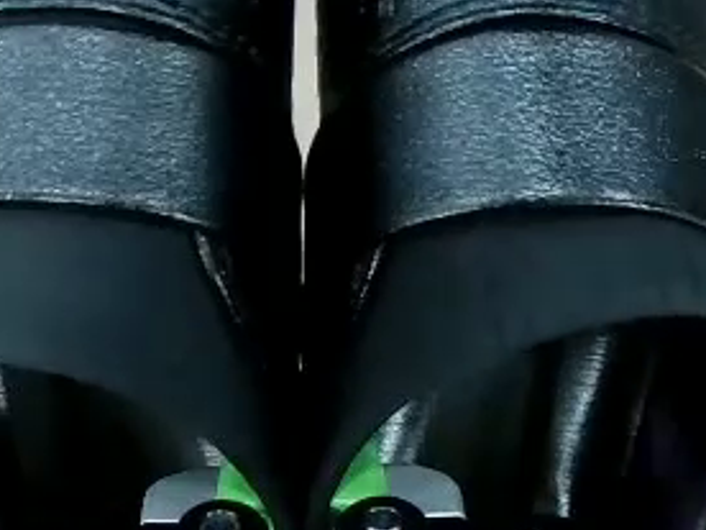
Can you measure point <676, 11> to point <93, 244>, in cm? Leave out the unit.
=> 8.1
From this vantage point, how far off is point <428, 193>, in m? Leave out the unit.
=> 0.110
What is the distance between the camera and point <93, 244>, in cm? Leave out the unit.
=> 10.1
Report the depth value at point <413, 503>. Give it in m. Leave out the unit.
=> 0.111
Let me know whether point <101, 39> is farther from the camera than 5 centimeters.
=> Yes.
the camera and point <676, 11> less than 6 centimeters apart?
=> No.
